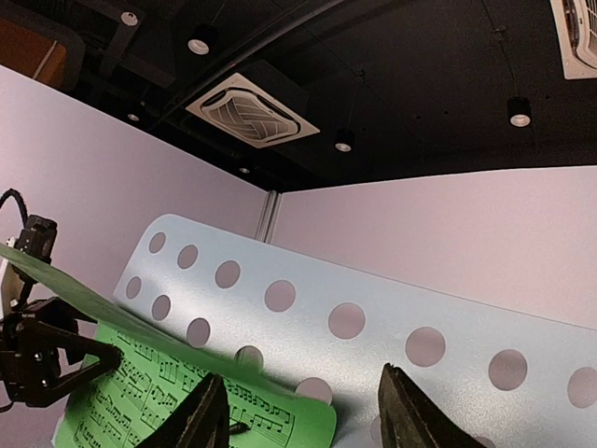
How far away does the spot at pixel (432, 80) sit from the point where this was shot? Answer in a sentence.

The spot at pixel (432, 80) sits about 2.77 metres away.

Range to the spot at pixel (200, 131)? Answer in a sentence.

Its depth is about 3.48 metres.

The spot at pixel (330, 173): more than 9 metres from the lens or not?

no

Camera distance of the spot at pixel (194, 164)? Answer in a sentence.

It's about 0.72 metres away.

Tell me how far into the scene the spot at pixel (148, 159) sits, measured from the camera. Answer in a sentence.

The camera is 0.64 metres from the spot at pixel (148, 159).

Measure how far the spot at pixel (200, 131) and the spot at pixel (477, 219) are from each other. Tell me briefly.

Best guess: 3.52 metres.

Note to self: check how much farther the spot at pixel (388, 161) is from the camera than the spot at pixel (477, 219). Tell me briefly.

Roughly 3.85 metres.

what is distance between the spot at pixel (330, 173) and the spot at pixel (432, 80)
Tell me briefly.

Estimated: 1.85 metres.

